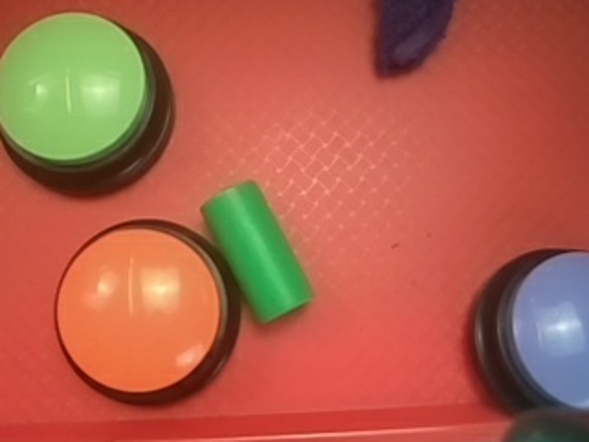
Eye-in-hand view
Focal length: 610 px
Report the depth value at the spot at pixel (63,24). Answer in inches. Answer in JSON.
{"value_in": 11.3}
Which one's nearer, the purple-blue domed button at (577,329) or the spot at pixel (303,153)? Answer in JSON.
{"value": "purple-blue domed button at (577,329)"}
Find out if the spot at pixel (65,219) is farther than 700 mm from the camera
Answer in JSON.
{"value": false}
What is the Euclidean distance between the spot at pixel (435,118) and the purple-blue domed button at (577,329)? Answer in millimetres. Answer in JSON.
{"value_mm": 126}
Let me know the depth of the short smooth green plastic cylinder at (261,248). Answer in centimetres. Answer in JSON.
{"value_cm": 27.4}
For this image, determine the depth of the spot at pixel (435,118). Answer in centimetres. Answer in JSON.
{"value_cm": 31.9}
